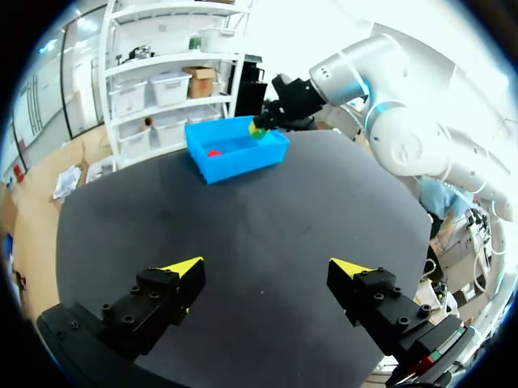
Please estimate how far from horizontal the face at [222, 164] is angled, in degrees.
88 deg
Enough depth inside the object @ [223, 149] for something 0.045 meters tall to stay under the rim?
yep
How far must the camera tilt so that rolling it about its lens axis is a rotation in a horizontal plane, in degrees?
45 deg
